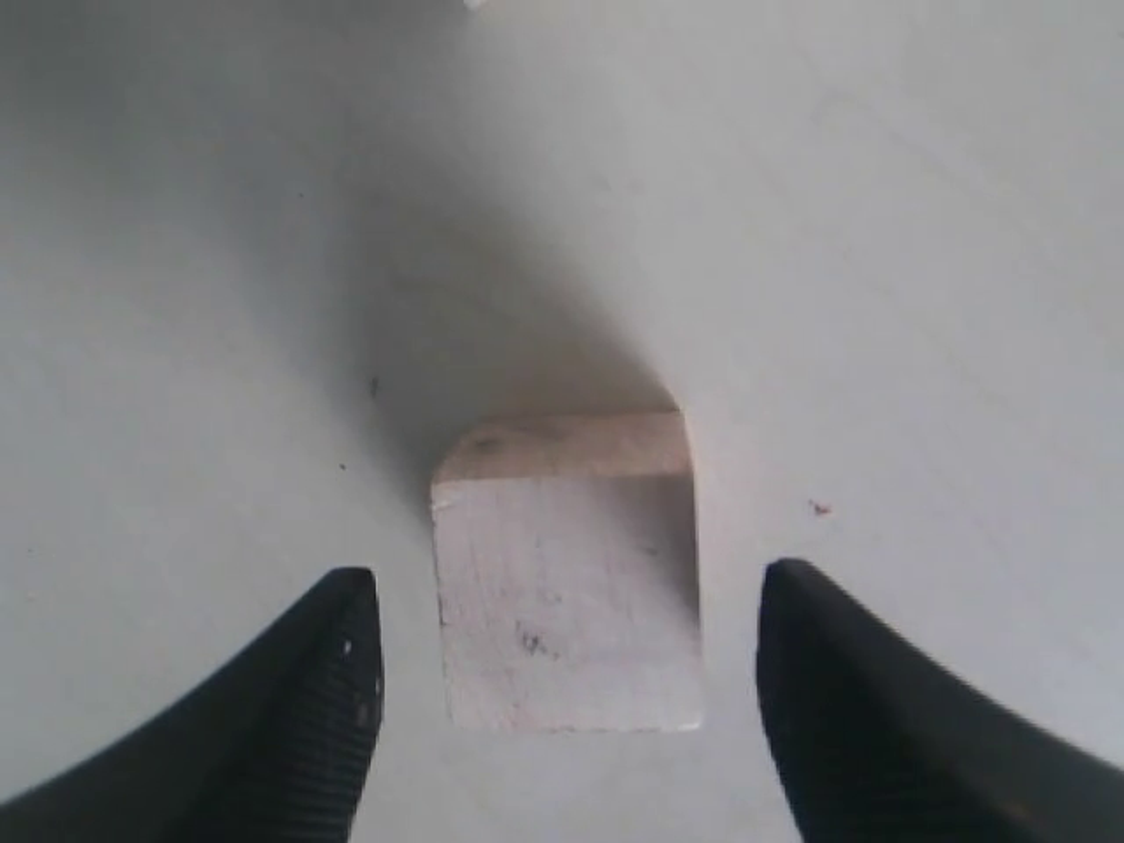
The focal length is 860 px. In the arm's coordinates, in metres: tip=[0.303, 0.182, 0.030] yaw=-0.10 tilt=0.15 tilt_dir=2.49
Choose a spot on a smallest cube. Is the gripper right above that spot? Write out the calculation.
Smallest cube: pixel (573, 590)
Where the gripper would land: (575, 604)
Offset right in the picture ~ -0.001 m
Offset up in the picture ~ 0.002 m
Picture right, in the arm's axes = (cos(yaw), sin(yaw)) = (cos(-0.10), sin(-0.10)) = (0.995, -0.100)
Picture up, in the arm's axes = (-sin(yaw), cos(yaw)) = (0.100, 0.995)
Move = offset right * picture right + offset up * picture up = -0.001 * (0.995, -0.100) + 0.002 * (0.100, 0.995) = (-0.001, 0.002) m
Goal = tip + move = (0.303, 0.182) + (-0.001, 0.002) = (0.302, 0.184) m
Distance to move = sqrt((-0.001)**2 + 0.002**2) = 0.002 m
Lined up (within 0.02 m)? 0.002 < 0.02, so yes
